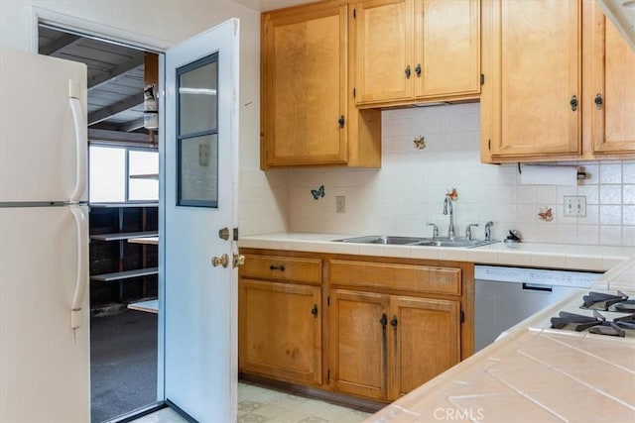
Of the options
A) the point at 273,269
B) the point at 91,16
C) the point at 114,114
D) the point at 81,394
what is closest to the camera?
the point at 81,394

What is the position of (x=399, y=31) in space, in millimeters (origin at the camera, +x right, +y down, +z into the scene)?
(466, -1027, 3094)

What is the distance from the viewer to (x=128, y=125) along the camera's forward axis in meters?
6.95

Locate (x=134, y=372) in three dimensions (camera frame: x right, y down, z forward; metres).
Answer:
(-1.22, 1.08, 3.63)

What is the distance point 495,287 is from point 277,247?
1.25 m

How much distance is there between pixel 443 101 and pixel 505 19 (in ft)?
1.69

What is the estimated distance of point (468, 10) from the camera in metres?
2.87

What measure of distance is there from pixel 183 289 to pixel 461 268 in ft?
4.72

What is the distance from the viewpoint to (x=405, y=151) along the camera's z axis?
3.40 meters

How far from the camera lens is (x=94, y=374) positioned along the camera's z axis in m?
3.57

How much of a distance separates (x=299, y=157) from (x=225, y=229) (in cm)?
109

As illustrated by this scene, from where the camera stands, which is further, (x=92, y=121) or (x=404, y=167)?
(x=92, y=121)

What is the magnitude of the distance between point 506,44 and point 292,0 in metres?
1.37

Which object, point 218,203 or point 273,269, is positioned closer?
point 218,203

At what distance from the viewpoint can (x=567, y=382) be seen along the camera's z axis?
28.9 inches

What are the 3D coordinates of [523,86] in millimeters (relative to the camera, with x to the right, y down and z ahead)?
(1027, -624, 2713)

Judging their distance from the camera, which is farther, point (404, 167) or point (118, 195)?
point (118, 195)

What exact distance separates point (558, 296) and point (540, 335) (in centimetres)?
156

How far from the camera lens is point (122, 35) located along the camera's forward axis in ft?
9.09

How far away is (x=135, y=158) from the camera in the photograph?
7.10 meters

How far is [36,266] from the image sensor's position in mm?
2039

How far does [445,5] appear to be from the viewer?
2938 mm

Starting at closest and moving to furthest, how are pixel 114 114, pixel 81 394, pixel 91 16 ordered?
pixel 81 394, pixel 91 16, pixel 114 114
